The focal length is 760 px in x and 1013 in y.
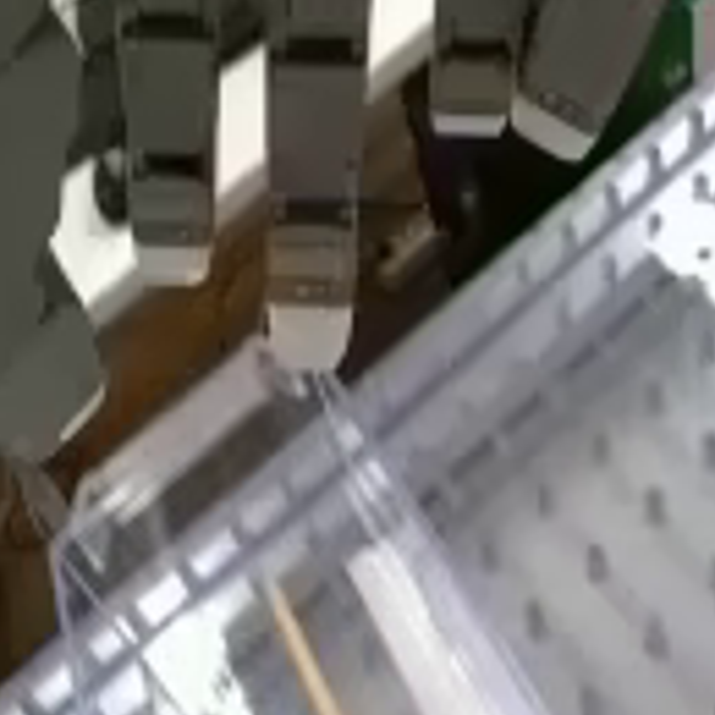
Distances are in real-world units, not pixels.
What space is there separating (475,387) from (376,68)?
12.14 inches

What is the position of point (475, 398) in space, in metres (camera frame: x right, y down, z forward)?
(0.053, 0.014, 0.351)

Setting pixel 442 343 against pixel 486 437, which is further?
pixel 442 343

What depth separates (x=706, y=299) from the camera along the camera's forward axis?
33.0 cm

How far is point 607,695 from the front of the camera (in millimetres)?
256

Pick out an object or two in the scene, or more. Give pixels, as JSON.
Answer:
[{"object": "clear container", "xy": [481, 618]}]

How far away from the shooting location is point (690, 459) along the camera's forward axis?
0.955 feet

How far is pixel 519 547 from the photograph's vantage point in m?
0.296

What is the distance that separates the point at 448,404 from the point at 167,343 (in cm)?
136.5

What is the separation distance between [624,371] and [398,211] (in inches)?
51.99

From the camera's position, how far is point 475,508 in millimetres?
316

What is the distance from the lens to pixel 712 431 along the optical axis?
29.4cm

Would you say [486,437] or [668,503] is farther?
[486,437]

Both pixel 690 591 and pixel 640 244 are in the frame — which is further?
pixel 640 244

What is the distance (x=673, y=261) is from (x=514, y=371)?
8.0 centimetres

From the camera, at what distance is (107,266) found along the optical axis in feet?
1.851

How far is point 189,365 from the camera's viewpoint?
5.210 ft

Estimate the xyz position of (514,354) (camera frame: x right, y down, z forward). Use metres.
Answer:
(0.072, -0.002, 0.360)
